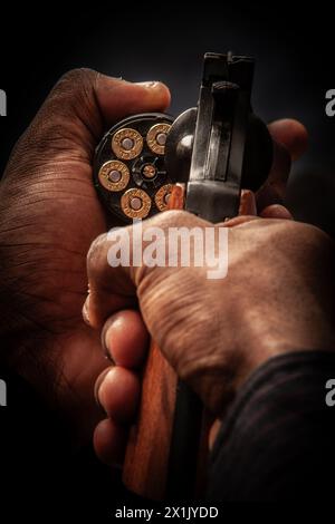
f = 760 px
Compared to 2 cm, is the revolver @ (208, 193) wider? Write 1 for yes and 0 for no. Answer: 1
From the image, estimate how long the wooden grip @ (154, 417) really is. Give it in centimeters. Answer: 10.2 cm.
